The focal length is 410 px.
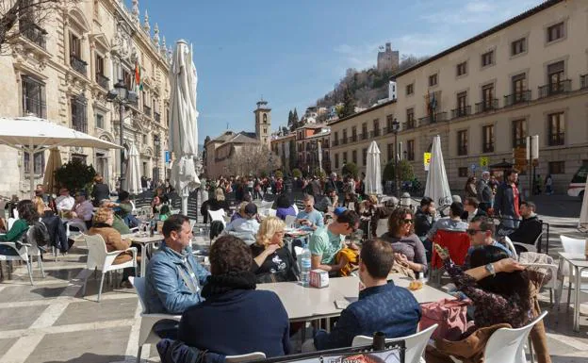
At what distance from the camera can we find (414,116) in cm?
3834

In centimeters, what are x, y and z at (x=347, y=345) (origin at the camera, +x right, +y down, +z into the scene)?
(28, 87, 217)

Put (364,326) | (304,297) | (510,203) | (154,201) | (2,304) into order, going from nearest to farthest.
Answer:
(364,326)
(304,297)
(2,304)
(510,203)
(154,201)

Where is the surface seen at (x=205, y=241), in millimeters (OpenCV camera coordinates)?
(-2056, 1407, 9586)

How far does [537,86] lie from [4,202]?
1145 inches

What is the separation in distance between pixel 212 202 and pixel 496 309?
781 cm

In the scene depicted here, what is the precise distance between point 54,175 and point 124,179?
2.63 meters

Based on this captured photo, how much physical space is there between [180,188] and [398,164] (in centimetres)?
2153

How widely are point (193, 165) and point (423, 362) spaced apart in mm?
6657

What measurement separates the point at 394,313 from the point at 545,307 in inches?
153

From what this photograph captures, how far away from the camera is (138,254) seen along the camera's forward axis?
21.8ft

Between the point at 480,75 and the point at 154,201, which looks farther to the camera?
the point at 480,75

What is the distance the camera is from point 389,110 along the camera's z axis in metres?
42.6

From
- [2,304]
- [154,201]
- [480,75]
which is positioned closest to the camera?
[2,304]

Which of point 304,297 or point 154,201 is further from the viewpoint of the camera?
point 154,201

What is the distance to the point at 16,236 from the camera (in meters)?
6.23

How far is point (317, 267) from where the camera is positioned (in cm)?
412

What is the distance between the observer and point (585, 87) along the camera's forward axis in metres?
23.5

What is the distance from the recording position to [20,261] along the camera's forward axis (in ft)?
26.4

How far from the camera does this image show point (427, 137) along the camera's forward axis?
36.6 m

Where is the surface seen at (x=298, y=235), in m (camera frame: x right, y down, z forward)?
(0.06, 0.81, 6.18)

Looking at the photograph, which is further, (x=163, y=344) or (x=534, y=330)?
(x=534, y=330)

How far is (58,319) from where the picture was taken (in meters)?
4.77
